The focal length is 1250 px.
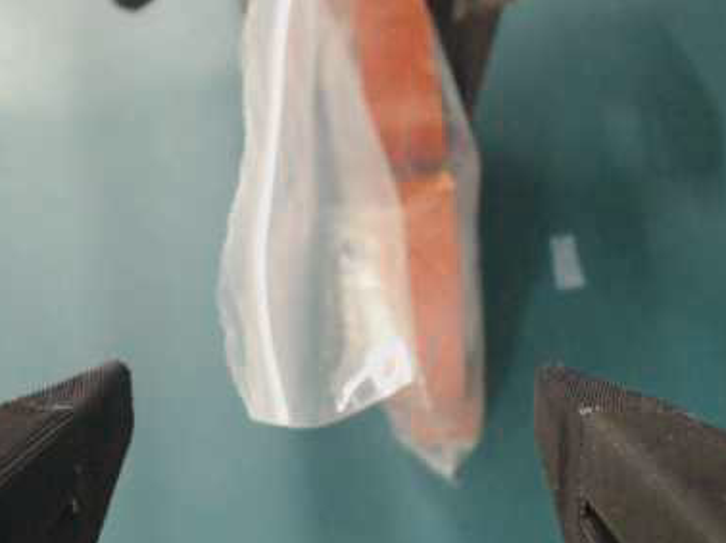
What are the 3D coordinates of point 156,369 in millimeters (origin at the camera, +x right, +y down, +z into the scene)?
(-70, 33, 423)

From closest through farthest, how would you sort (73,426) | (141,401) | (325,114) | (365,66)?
(73,426) → (325,114) → (365,66) → (141,401)

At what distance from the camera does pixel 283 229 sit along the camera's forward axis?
9.44 inches

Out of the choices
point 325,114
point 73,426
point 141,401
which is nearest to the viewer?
point 73,426

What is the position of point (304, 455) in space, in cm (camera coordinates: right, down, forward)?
(-1.9, 6.1, 41.2)

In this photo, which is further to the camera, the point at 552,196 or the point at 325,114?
the point at 552,196

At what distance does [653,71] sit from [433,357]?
19.1 cm

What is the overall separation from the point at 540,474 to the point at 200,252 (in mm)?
139

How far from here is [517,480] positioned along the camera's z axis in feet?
1.333

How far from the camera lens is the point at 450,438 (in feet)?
1.291

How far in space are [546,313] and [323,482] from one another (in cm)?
9.4

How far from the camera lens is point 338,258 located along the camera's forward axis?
265mm

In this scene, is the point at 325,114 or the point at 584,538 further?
the point at 325,114

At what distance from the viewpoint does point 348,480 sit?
408mm

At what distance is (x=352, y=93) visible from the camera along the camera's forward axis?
294 millimetres

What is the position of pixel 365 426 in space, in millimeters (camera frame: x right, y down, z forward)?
(1, 52, 414)

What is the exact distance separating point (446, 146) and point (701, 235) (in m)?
0.139

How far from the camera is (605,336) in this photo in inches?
16.55

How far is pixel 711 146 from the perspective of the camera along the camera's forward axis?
439 mm

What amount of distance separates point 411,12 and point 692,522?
25.1 centimetres

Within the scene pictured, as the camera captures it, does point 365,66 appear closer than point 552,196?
Yes

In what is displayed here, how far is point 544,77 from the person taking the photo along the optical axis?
449 mm

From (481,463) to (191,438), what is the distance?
0.097 metres
